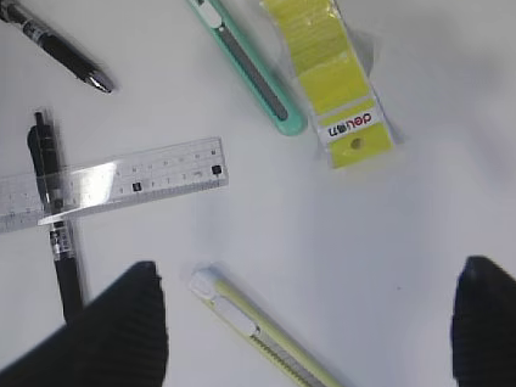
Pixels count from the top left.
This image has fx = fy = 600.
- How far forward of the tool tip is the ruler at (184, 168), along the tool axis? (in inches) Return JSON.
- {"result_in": 8.9}
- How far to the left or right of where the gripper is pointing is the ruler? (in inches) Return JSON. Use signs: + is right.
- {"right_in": -2.7}
